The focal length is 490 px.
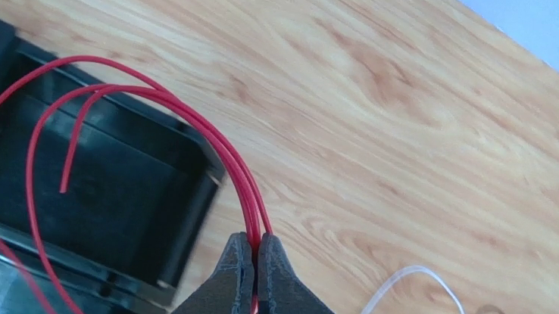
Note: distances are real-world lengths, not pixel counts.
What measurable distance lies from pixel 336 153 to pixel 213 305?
41.1 centimetres

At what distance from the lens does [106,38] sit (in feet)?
1.355

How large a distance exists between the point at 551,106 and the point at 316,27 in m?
0.350

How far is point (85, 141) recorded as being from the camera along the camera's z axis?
387 mm

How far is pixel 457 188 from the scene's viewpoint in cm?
55.2

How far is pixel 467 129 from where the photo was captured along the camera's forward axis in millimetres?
576

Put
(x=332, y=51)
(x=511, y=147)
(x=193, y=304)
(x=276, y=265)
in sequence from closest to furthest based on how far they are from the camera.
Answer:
(x=193, y=304) < (x=276, y=265) < (x=332, y=51) < (x=511, y=147)

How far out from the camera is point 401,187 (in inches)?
20.40

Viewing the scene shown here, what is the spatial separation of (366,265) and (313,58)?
213mm

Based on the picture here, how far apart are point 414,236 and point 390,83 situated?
0.540 feet

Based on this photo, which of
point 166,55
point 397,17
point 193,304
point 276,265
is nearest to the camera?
point 193,304

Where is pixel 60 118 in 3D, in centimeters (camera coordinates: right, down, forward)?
(-17.2, -3.0, 38.0)

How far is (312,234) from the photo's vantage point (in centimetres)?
46.2

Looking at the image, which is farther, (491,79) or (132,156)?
(491,79)

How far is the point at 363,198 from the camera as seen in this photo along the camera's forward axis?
1.625 feet

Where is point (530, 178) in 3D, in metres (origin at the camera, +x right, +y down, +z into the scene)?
(0.304, 0.026, 0.606)

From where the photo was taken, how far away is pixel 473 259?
1.779ft

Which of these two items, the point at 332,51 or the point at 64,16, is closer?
the point at 64,16

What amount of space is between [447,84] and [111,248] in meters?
0.409

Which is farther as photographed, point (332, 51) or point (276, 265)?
point (332, 51)

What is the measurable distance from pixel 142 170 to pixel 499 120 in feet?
1.406

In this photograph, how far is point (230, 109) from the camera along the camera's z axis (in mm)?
451

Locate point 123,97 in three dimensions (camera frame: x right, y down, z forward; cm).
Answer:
(-10.6, -4.0, 33.3)
